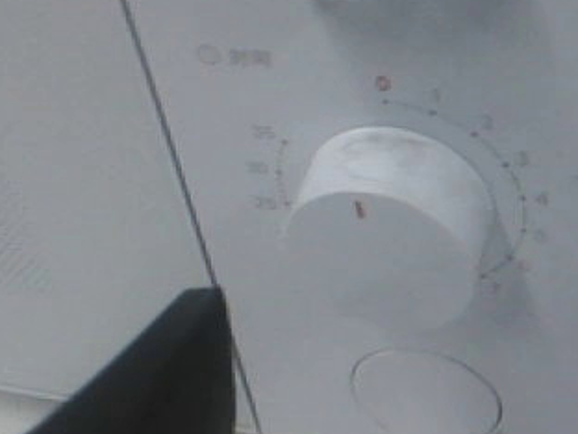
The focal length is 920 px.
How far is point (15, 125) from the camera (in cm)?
19.1
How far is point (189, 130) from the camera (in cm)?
17.9
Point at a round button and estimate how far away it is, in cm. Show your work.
Pixel: (423, 395)
Opposite edges: (351, 385), (501, 410)
Apparent size = √((501 - 351)² + (410 - 385)²) = 152 px
True size ≈ 3.5 cm
Depth = focal length × true size / apparent size = 920 × 3.5 / 152 = 21.2 cm
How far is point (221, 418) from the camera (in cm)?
11.3
